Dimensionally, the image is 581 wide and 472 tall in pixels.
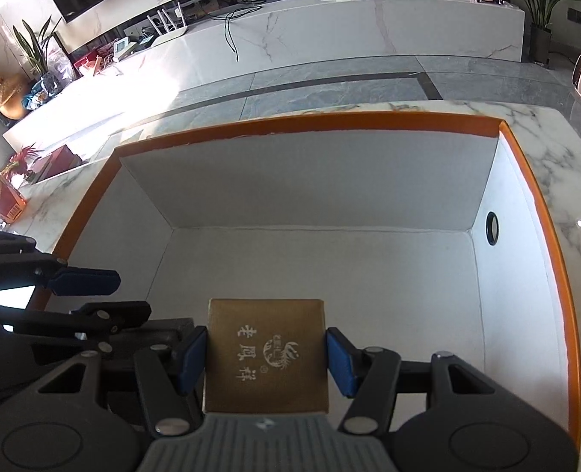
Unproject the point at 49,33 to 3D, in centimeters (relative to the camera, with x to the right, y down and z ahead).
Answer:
(-146.3, -132.2, 126.7)

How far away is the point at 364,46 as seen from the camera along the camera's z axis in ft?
4.232

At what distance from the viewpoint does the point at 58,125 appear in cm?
163.9

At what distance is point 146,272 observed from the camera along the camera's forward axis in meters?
0.278

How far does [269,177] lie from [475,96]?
1.195 metres

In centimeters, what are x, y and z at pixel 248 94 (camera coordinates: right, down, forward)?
(-17.5, -63.0, 131.7)

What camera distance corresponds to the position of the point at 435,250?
0.794ft

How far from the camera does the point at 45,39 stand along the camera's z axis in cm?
128.2

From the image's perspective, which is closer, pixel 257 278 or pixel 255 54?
pixel 257 278

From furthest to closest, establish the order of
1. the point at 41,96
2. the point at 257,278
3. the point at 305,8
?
1. the point at 41,96
2. the point at 305,8
3. the point at 257,278

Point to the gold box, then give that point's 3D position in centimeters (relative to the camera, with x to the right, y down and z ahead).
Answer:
(267,350), at (-0.9, 4.6, 12.5)

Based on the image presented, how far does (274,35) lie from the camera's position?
1.280 meters

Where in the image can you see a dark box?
[164, 332]

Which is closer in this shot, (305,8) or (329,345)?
(329,345)

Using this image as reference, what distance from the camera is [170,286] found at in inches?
11.02

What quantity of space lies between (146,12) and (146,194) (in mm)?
1745

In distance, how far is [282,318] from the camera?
0.132 m

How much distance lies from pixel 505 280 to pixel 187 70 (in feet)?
5.490

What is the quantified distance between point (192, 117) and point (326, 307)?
1317 millimetres
